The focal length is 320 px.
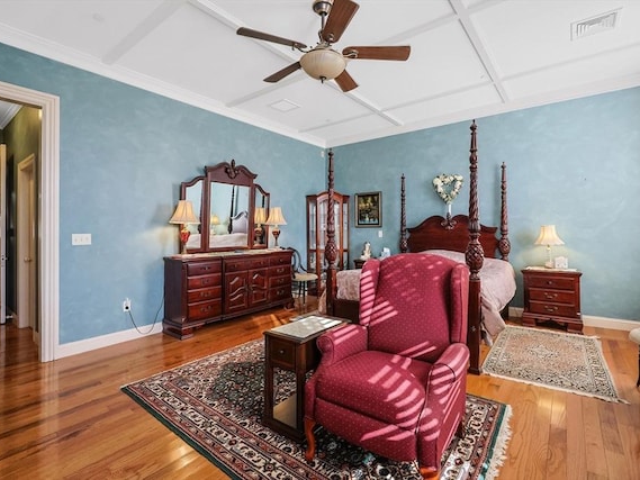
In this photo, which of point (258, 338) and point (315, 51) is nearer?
point (315, 51)

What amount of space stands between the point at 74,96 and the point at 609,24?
5132mm

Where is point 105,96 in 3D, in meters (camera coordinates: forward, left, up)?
(3.56, 2.34, 1.57)

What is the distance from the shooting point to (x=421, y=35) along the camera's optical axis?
116 inches

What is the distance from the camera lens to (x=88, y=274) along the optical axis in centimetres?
350

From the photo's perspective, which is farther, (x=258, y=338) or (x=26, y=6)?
(x=258, y=338)

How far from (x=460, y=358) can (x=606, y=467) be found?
970 mm

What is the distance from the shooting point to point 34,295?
404 centimetres

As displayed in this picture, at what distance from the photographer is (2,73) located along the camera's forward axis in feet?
9.60

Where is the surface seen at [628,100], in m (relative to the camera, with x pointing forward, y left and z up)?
(3.87, -3.75, 1.70)

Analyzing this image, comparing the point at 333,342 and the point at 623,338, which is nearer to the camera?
the point at 333,342

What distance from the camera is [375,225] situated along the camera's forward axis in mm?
6047

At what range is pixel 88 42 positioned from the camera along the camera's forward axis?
10.2ft

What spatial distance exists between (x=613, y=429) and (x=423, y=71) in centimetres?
356

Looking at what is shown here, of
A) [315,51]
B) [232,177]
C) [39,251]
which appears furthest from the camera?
[232,177]

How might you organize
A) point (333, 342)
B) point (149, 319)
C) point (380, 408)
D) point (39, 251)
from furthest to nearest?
point (149, 319) → point (39, 251) → point (333, 342) → point (380, 408)

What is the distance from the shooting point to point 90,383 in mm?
2707

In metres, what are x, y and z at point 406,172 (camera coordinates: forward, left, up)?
(5.64, -1.52, 1.18)

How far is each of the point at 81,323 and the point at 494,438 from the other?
387 cm

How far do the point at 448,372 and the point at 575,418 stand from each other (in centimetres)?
137

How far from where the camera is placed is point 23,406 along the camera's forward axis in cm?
236

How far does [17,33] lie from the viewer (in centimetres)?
294

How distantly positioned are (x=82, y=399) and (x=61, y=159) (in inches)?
91.1
